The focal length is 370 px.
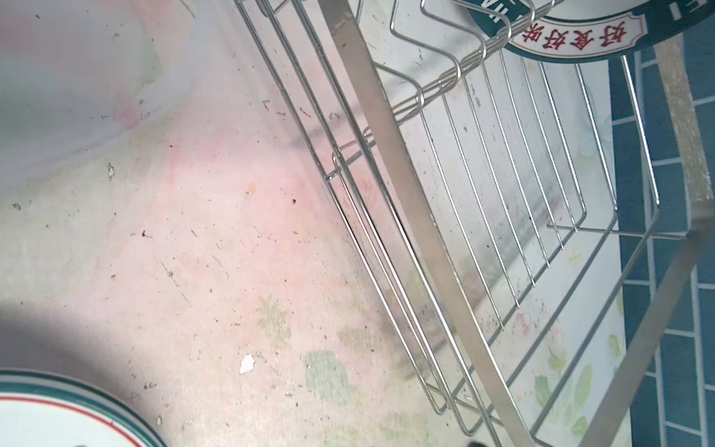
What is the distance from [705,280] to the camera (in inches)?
23.68

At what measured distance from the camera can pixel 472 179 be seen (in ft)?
1.27

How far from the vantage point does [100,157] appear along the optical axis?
0.589 feet

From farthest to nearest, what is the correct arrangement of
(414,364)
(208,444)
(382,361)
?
(414,364), (382,361), (208,444)

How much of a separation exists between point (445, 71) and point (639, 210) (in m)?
0.41

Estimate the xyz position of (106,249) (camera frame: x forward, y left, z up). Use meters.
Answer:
(0.179, 0.136, -0.013)

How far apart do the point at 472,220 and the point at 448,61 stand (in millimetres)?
137

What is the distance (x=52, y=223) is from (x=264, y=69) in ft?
0.52

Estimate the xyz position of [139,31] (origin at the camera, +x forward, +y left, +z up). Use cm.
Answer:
(19.7, 12.5, 10.2)

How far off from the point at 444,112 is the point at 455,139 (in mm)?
25

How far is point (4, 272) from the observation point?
148 mm

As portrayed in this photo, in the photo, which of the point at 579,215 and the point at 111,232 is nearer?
the point at 111,232

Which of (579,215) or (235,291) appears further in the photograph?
(579,215)

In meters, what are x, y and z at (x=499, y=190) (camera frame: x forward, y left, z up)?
(0.411, -0.131, 0.028)

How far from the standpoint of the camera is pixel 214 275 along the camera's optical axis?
218mm

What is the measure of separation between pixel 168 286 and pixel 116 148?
0.08 metres

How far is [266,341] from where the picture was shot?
9.40 inches

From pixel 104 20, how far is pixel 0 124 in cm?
7.5

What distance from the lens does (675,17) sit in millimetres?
315

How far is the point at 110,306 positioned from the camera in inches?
7.00

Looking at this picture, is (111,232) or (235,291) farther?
(235,291)

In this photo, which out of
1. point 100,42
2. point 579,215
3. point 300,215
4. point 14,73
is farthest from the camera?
point 579,215

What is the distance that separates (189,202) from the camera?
210mm
